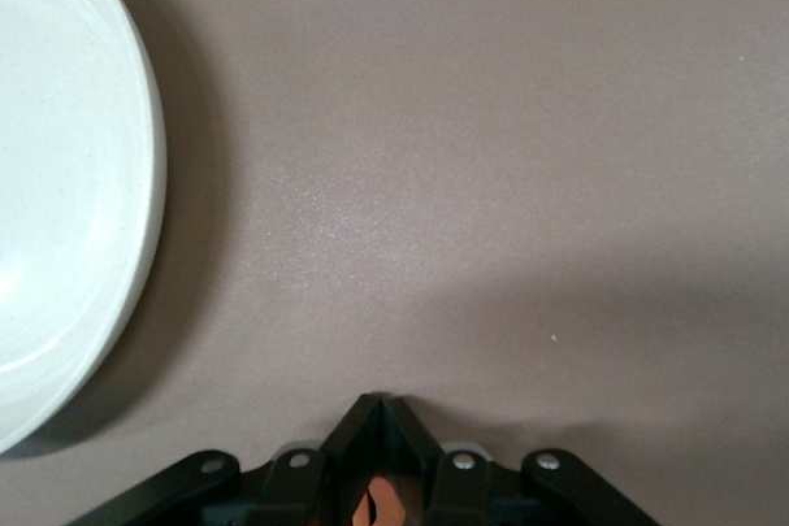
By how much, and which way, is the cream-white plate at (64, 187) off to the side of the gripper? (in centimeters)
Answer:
About 11.6cm to the left.
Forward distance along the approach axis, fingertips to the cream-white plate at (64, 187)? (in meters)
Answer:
That'd be 0.024m.
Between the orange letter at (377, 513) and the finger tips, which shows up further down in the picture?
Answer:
In the picture, the orange letter at (377, 513) appears further down.
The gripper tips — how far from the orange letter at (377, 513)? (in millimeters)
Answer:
approx 73mm
